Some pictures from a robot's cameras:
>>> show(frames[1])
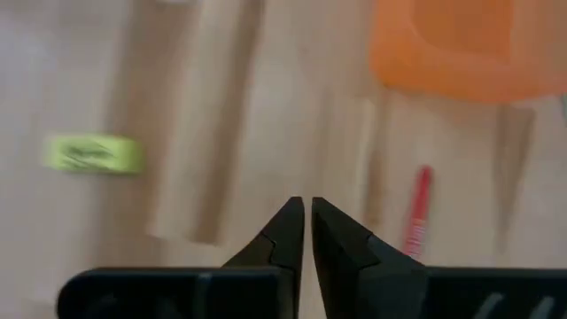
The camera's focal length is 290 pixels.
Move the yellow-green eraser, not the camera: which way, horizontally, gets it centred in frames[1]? right
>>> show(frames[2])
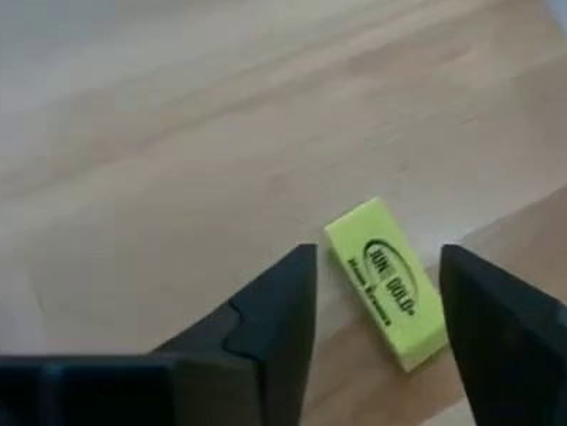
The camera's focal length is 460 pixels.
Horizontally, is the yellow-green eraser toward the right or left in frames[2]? right
